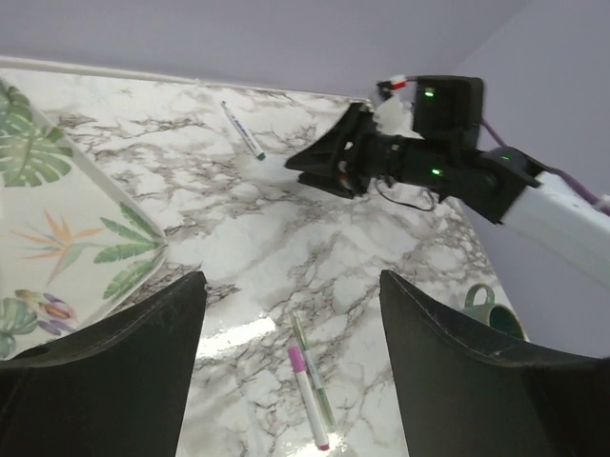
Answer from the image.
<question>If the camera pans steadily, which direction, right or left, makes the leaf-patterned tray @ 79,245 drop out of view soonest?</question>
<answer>right</answer>
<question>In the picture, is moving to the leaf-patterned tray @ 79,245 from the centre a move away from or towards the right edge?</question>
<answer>away from</answer>
